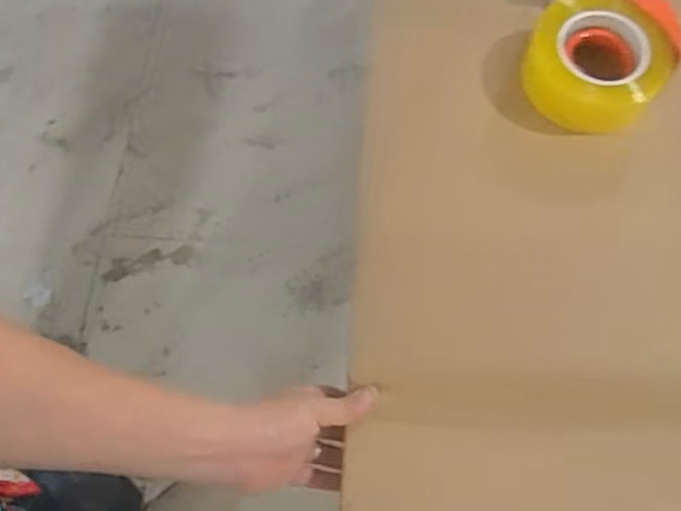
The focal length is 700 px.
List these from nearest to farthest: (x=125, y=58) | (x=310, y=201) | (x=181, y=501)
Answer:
(x=181, y=501), (x=310, y=201), (x=125, y=58)

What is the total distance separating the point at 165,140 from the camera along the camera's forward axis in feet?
5.46

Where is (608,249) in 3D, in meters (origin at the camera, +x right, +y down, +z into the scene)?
(0.244, -0.005, 0.636)

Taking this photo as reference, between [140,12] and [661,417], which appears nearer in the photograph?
[661,417]

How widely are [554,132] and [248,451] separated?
421 millimetres

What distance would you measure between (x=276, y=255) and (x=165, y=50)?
0.63 m

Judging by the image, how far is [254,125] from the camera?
1.68m

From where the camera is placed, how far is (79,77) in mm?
1740

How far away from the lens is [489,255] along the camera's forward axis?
677mm

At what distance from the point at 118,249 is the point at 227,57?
56.8 centimetres

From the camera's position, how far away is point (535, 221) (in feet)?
2.22

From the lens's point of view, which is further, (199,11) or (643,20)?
(199,11)

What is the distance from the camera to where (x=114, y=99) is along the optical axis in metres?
1.71

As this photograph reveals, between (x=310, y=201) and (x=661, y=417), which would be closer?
(x=661, y=417)

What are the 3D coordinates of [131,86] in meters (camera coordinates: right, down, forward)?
(-0.512, -0.411, 1.726)

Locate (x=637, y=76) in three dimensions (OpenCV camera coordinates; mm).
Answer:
(269, -162, 634)

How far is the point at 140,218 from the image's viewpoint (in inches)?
62.41

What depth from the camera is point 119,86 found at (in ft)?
5.67

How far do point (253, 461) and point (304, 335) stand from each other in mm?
948

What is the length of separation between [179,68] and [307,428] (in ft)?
4.55

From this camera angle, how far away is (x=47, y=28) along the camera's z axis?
1806 millimetres

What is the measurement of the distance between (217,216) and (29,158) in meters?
0.47

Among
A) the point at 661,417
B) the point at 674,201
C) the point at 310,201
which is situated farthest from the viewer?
the point at 310,201
